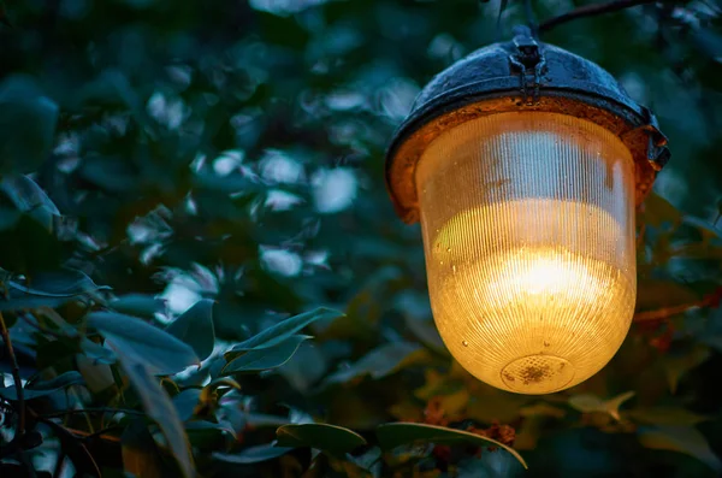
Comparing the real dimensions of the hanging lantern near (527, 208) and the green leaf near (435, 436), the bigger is the hanging lantern.
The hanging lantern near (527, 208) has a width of 0.168 m.
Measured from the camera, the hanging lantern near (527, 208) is 0.959 m away.
